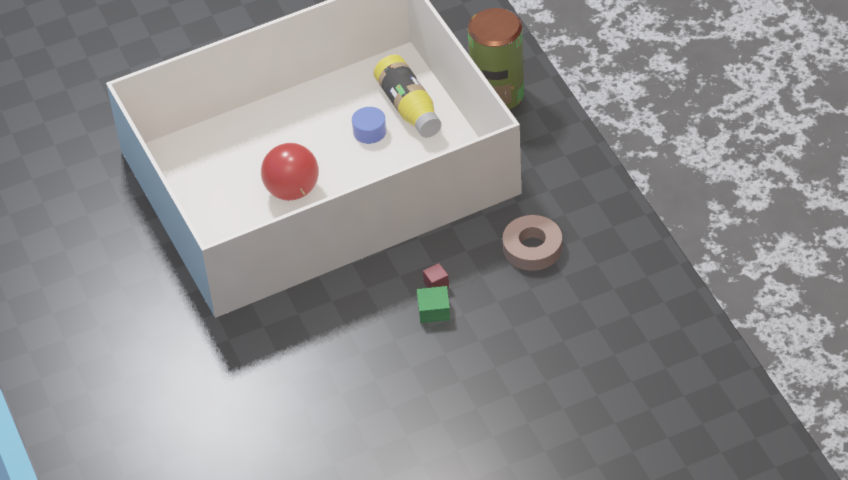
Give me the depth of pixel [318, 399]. Pixel [318, 399] appears at a camera distance of 2.61 m.
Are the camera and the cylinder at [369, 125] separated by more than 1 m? Yes
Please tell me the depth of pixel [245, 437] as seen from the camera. The image puts pixel [245, 437] at a depth of 2.58 m.
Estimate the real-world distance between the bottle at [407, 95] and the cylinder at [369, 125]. The segment joining the bottle at [407, 95] and the cylinder at [369, 125] has a length of 0.06 m.
